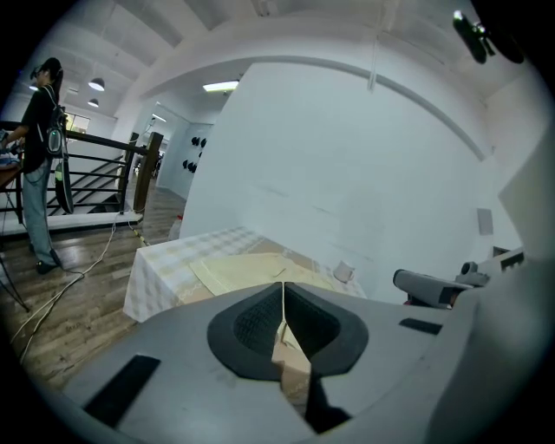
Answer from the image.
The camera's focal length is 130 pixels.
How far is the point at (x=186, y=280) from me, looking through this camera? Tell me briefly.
Seen from the camera, the point at (x=186, y=280) lies at a depth of 0.268m.
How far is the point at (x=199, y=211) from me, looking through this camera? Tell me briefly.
Seen from the camera, the point at (x=199, y=211) lies at a depth of 0.915m.
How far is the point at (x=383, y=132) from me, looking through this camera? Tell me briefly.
Seen from the camera, the point at (x=383, y=132) lies at a depth of 0.586m.
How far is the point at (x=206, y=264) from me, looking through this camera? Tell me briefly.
Seen from the camera, the point at (x=206, y=264) lies at a depth of 0.361m.
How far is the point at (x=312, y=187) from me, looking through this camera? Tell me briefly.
Seen from the camera, the point at (x=312, y=187) lies at a depth of 0.716m.
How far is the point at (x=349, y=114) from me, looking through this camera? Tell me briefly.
Seen from the camera, the point at (x=349, y=114) lies at a depth of 0.626m.
